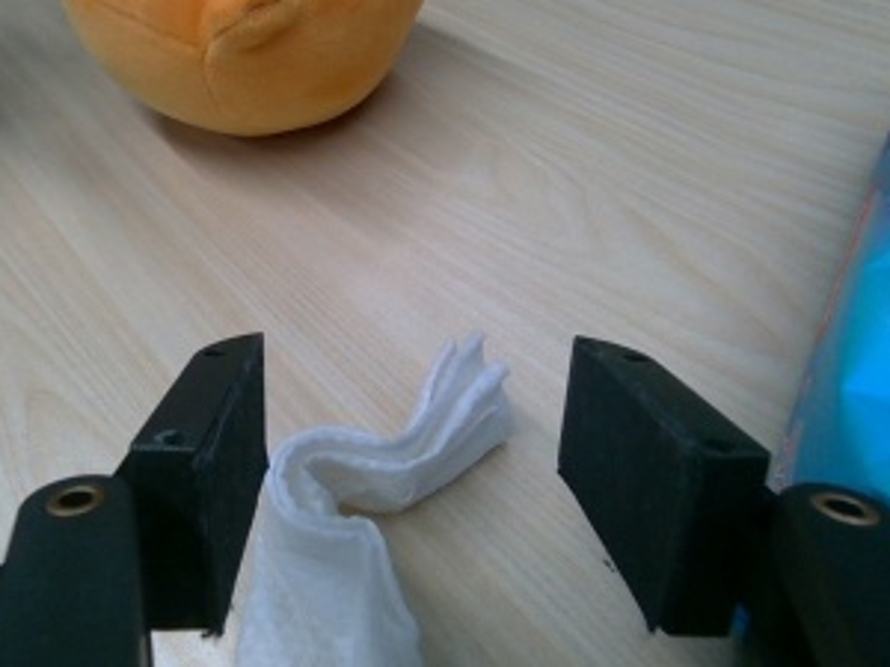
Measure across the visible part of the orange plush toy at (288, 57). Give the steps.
True size ≈ 10.7 cm
Opposite edges: (96, 57), (393, 57)
Apparent size = 393 - 96 = 297 px
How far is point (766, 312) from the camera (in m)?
0.185
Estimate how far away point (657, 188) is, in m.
0.222
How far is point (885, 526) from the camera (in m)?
0.062
